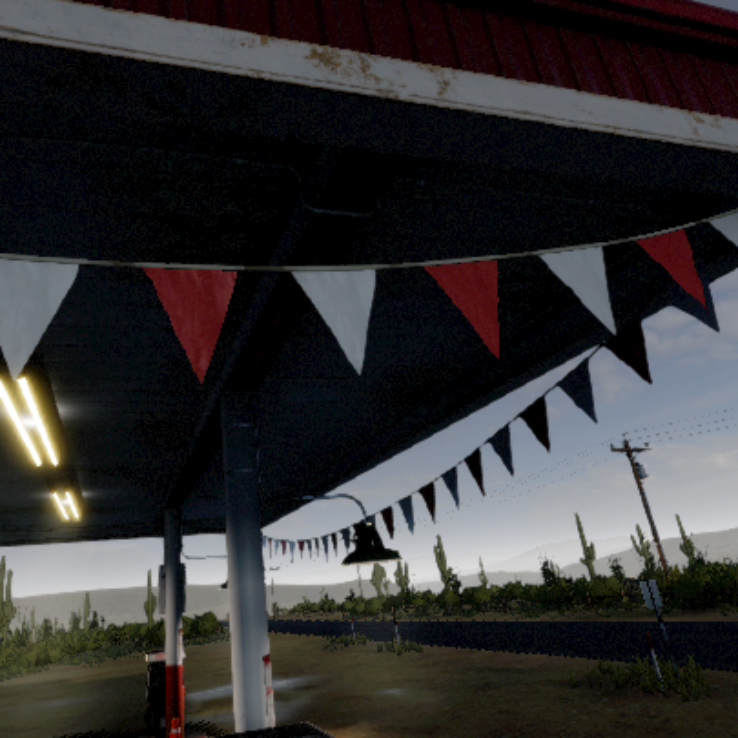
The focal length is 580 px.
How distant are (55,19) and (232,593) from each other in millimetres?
3842

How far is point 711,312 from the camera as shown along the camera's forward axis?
341cm

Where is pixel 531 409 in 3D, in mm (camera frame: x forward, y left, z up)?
(4727, -1200, -297)

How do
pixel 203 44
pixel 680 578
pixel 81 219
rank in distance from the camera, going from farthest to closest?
pixel 680 578
pixel 81 219
pixel 203 44

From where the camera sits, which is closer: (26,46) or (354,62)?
(26,46)

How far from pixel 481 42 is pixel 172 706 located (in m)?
10.1

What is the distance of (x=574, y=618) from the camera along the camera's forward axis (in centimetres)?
3126

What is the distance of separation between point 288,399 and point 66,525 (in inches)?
361

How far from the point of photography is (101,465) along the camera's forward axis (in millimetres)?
7450

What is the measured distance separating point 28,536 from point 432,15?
13.6 m

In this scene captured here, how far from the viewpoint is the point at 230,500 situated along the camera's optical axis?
4.51 m

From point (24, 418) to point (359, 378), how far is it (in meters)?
3.11

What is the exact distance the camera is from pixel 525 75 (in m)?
2.34

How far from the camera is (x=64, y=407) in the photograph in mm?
5166

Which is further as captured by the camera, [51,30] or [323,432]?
[323,432]

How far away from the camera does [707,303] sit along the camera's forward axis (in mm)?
3431

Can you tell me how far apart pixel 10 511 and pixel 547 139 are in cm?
1089

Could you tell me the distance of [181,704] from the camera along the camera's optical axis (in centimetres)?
917

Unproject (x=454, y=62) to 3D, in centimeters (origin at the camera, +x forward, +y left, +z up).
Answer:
(221, -30, 114)

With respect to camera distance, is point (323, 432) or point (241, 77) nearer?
point (241, 77)

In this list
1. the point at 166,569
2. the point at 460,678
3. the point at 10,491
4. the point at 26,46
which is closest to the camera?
the point at 26,46

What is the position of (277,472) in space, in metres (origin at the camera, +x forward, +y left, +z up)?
(9.33, 1.53, -1.66)

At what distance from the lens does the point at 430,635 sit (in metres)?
27.8
